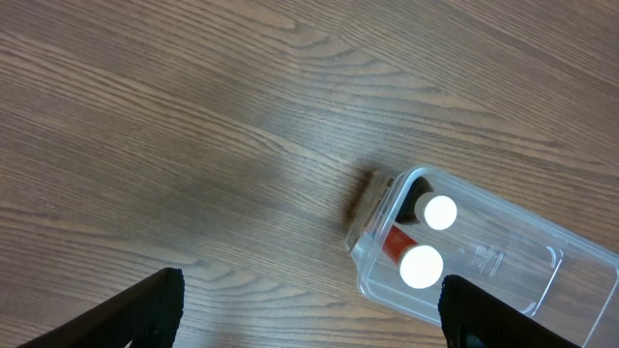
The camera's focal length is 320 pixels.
(1) Which is nearest the camera out of the point at (380, 279) and the point at (56, 209)? Answer in a sentence.
Solution: Of the point at (380, 279) and the point at (56, 209), the lower depth value goes to the point at (56, 209).
(2) I want to know how far the point at (280, 256) is from the camera. Answer in a sentence.
Solution: Along the camera's viewing axis, the point at (280, 256) is 367 millimetres out.
(3) Let me check the distance from the point at (56, 209) to the point at (502, 252). Answer in a sentence.
Solution: The segment joining the point at (56, 209) and the point at (502, 252) has a length of 531 millimetres.
(4) What depth would a depth sensor at the camera report for the point at (502, 252)? Answer in a sentence.
Solution: The depth of the point at (502, 252) is 413 millimetres.
